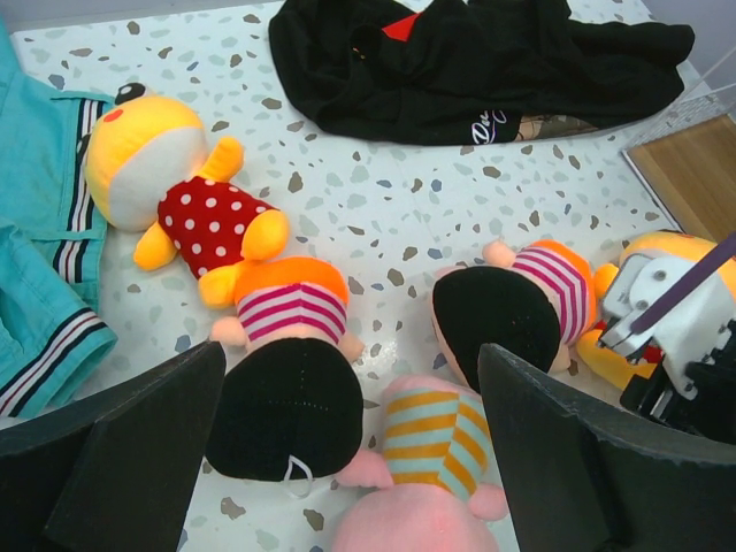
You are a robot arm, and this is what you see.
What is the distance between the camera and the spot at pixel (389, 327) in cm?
41.1
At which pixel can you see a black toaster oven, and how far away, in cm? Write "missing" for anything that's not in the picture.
missing
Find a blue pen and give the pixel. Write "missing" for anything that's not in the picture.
missing
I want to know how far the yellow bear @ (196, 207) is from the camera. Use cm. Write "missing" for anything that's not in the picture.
35.3
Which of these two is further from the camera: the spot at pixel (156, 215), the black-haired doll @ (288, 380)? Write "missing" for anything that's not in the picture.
spot at pixel (156, 215)
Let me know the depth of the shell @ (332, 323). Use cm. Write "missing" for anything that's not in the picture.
missing
